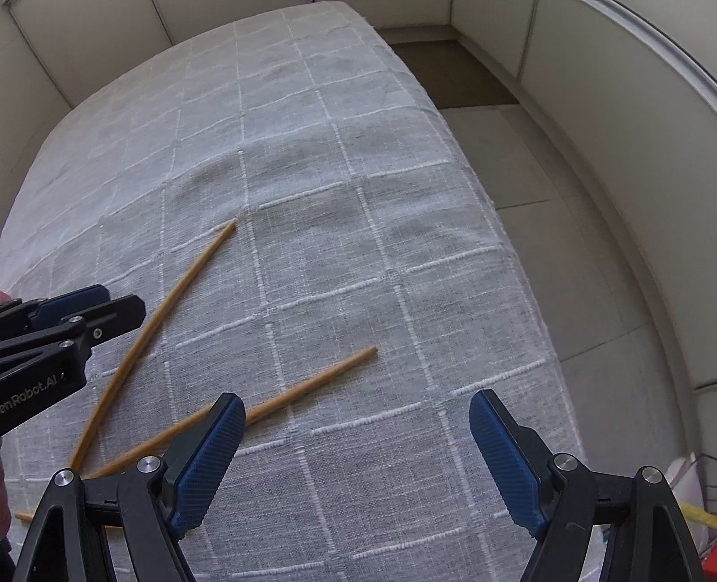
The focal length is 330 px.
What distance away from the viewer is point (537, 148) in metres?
0.597

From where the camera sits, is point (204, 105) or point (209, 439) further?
point (204, 105)

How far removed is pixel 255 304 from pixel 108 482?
13.5 cm

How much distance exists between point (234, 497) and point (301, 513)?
0.036m

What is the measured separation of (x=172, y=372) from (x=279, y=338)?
6.9 cm

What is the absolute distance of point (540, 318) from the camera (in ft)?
0.553

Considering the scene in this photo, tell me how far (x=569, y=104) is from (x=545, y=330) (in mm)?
555

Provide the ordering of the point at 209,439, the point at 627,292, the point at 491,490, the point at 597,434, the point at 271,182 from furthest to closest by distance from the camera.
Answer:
the point at 627,292 > the point at 597,434 > the point at 271,182 > the point at 491,490 > the point at 209,439

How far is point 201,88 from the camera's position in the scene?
0.914 ft

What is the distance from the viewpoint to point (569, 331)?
459mm

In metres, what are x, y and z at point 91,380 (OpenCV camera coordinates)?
(-0.184, 0.053, 0.169)

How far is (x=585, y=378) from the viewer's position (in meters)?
0.430

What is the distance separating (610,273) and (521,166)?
0.899 feet

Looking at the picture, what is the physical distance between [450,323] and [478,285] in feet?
0.085

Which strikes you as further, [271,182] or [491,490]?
[271,182]

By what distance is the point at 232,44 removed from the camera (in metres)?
0.311

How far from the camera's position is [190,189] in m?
0.212

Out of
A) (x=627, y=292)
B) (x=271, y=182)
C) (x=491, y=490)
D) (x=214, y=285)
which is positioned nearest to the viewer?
(x=491, y=490)

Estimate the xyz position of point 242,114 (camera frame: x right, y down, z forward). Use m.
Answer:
(-0.104, -0.167, 0.249)

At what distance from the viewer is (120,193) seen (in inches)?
9.11

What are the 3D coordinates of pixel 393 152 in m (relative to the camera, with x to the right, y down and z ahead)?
(0.022, -0.099, 0.205)

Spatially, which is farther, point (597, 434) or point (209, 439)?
point (597, 434)

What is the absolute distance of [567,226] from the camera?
1.719 ft
